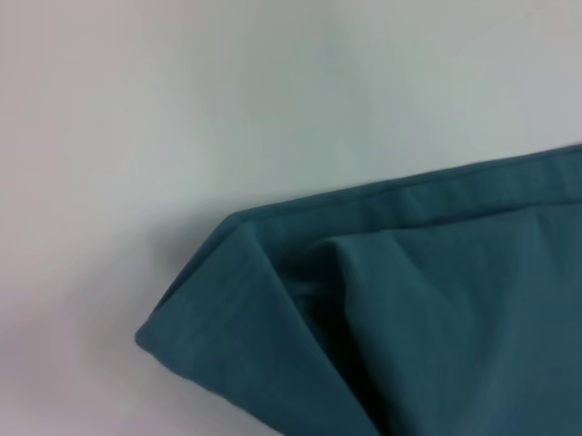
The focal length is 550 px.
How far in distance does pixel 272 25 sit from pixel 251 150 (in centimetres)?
7.8

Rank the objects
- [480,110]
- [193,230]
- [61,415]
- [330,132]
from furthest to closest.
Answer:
[480,110] > [330,132] > [193,230] > [61,415]

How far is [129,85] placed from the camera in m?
0.256

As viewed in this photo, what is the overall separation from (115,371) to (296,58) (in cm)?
18.4

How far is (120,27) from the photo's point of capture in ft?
0.864

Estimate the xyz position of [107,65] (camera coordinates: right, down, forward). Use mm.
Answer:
(-81, -71, 255)

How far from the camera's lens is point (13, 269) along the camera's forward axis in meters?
0.216

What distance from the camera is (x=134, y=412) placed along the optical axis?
217mm

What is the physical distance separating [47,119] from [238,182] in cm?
8.6

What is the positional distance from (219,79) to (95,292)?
12.1cm

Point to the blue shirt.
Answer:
(436, 310)

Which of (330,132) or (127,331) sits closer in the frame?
(127,331)

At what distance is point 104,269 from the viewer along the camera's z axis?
22.8 cm

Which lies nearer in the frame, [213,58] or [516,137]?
[213,58]

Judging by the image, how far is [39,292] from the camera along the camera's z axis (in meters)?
0.217

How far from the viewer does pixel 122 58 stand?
0.259 metres

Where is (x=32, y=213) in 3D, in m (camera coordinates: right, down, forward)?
(-0.101, -0.003, 0.223)

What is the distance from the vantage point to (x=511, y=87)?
14.49 inches
